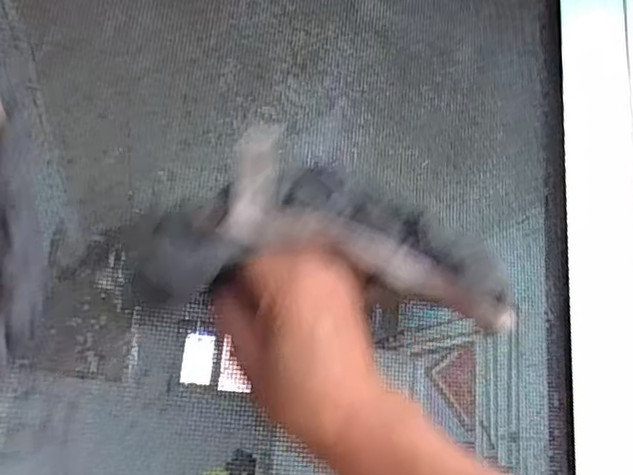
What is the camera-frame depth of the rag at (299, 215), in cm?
30.7
